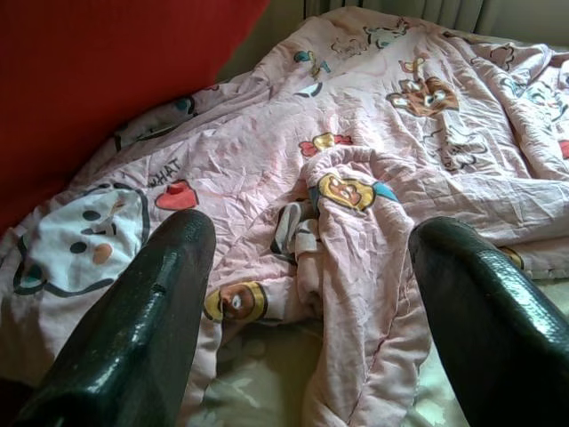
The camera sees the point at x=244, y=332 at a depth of 42.0 cm.
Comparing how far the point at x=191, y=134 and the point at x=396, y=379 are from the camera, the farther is the point at x=191, y=134.
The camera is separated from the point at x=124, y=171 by 58.4 cm.
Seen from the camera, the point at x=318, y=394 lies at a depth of 34.0 cm.
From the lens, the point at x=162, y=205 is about 55.1 cm away.
